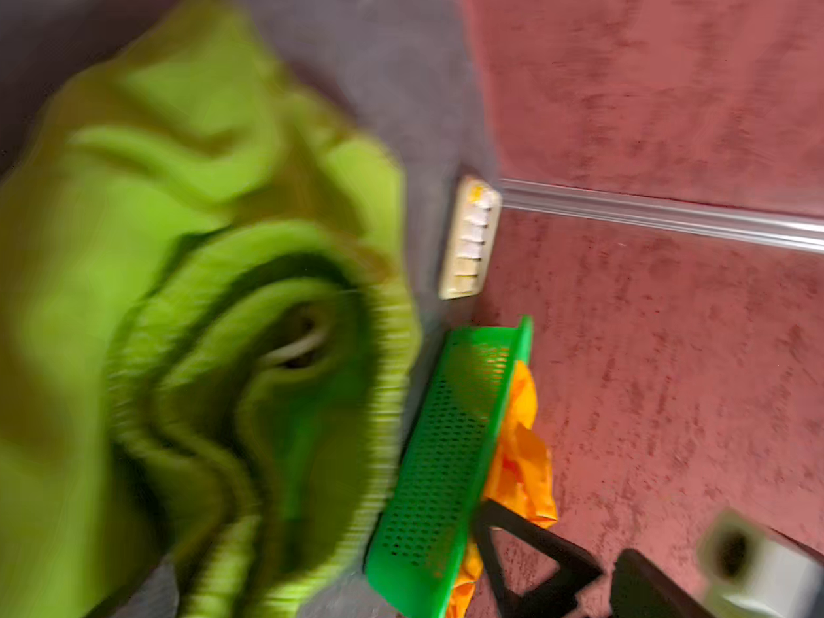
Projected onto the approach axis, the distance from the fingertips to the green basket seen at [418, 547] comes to 238mm.
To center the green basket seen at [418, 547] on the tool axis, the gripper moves 28mm to the right and 293mm down.
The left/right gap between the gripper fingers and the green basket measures 28mm to the right.
